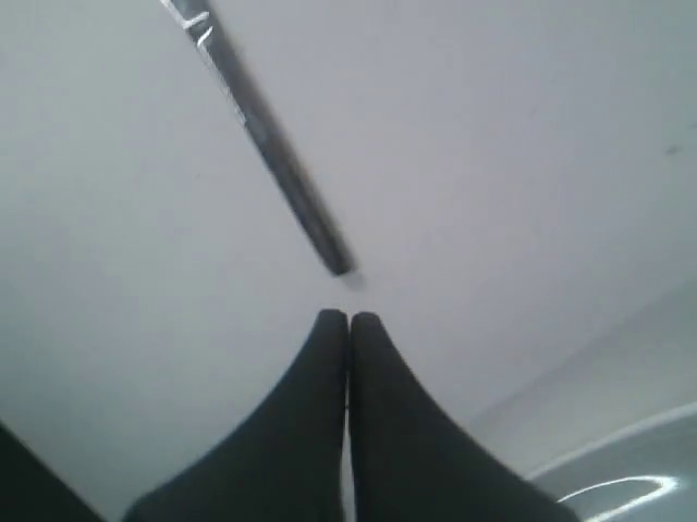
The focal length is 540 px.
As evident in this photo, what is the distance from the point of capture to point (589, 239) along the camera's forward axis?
0.694 ft

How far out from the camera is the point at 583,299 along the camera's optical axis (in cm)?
21.7

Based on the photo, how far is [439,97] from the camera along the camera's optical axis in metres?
0.21

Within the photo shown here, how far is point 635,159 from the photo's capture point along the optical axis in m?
0.20

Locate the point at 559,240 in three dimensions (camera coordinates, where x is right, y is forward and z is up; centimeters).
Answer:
(8.4, 21.4, -0.1)

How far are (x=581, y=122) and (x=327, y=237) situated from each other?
0.360 feet

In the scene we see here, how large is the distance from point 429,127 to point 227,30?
9.1 centimetres

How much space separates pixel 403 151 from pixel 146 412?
0.18 metres

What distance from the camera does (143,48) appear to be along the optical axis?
0.23 metres

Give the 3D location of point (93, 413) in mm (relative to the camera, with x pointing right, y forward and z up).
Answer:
(-130, 278, -90)

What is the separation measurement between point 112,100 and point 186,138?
3.6 centimetres

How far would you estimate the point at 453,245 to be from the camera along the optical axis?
0.726 feet

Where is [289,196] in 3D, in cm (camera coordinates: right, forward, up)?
(-2.5, 23.0, 1.8)

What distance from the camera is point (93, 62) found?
23.2cm

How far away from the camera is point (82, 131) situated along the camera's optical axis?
0.24 metres

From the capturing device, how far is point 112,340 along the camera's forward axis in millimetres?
263

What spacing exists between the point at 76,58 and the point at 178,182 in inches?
2.65

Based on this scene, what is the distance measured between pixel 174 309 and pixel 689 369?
222mm
